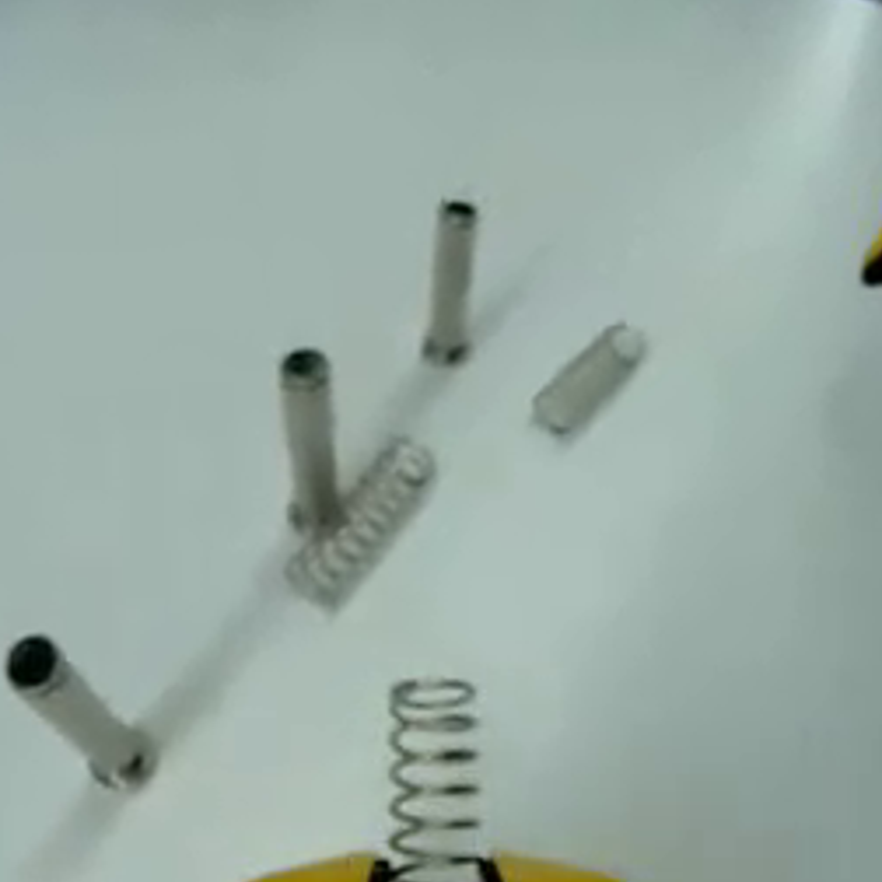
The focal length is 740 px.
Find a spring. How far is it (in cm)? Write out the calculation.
Position in the image: (337, 561)
Edges: (304, 596), (425, 451)
Apparent span = sqrt((425 - 304)^2 + (596 - 451)^2) = 189 px
Physical span ≈ 5.5 cm
Distance = focal length * physical span / apparent span = 740 * 5.5 / 189 = 21.5 cm
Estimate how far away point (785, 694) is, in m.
0.18
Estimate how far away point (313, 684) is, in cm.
18.1
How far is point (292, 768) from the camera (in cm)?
16.8
